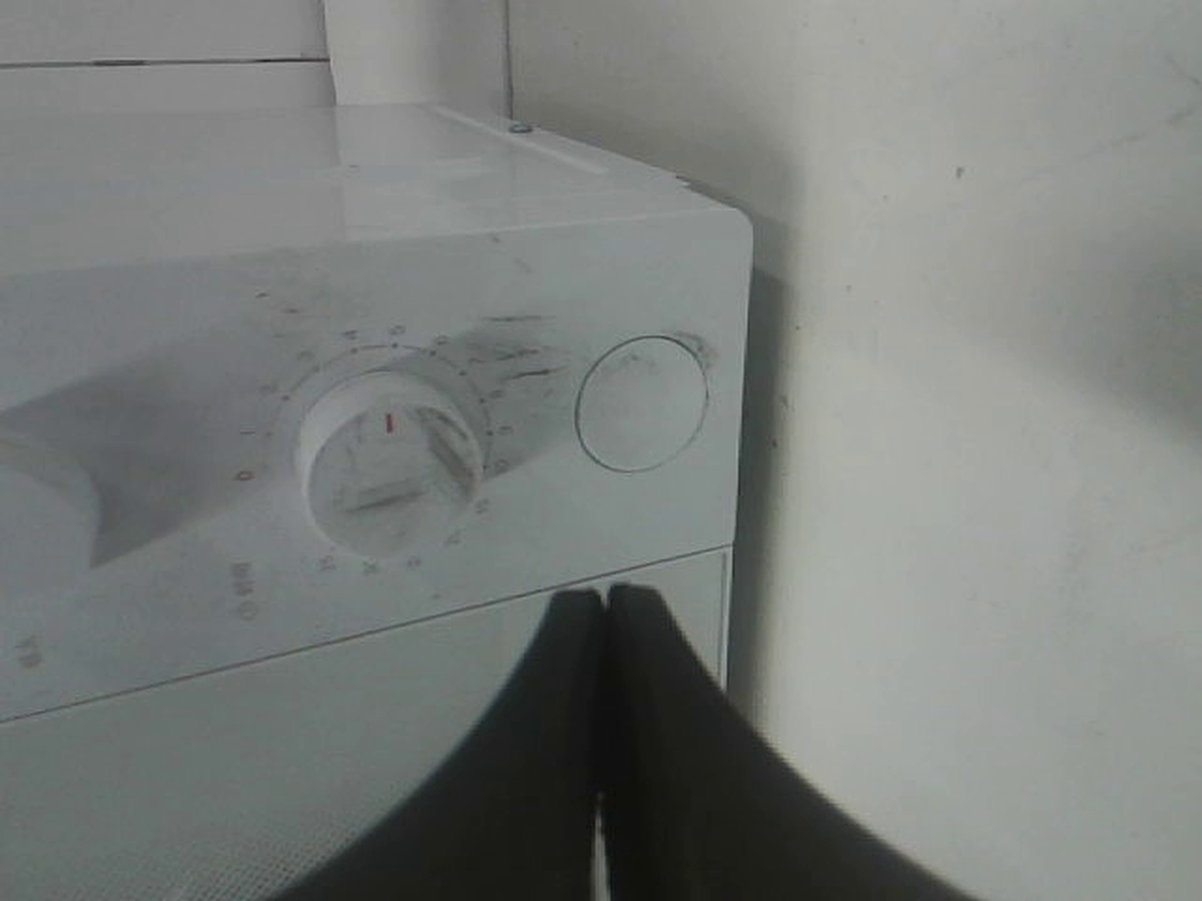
in camera coordinates (x right, y down, z forward), what is the position of the numbered dial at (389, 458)? use centimetres.
(-4.3, 0.9, 19.1)
Estimate the camera-relative 3D coordinates of the round button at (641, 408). Units: centimetres. Axes: x right, y down, z forward.
(1.0, -0.2, 23.1)
